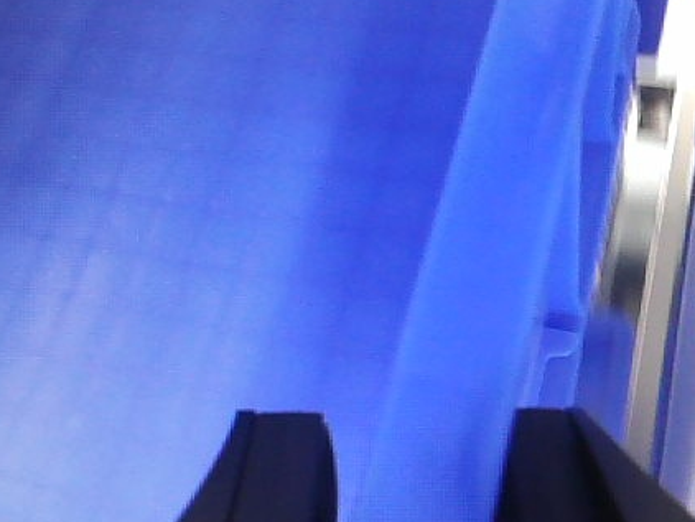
Q: distance camera the point at (537, 32)
1: 3.6 centimetres
2: 28.4 centimetres
3: 7.1 centimetres
4: 14.3 centimetres
A: 4
Q: depth of the point at (587, 172)
1: 15.5 centimetres
2: 26.4 centimetres
3: 9.1 centimetres
4: 5.3 centimetres
A: 2
Q: Say the depth of the point at (440, 425).
1: 32.3 centimetres
2: 10.5 centimetres
3: 56.7 centimetres
4: 18.4 centimetres
A: 2
Q: which is deeper the point at (681, 514) or the point at (473, 32)
1: the point at (473, 32)
2: the point at (681, 514)
A: 1
Q: At what distance from the camera does the point at (65, 433) appear?
1: 13.4 centimetres
2: 28.5 centimetres
A: 2
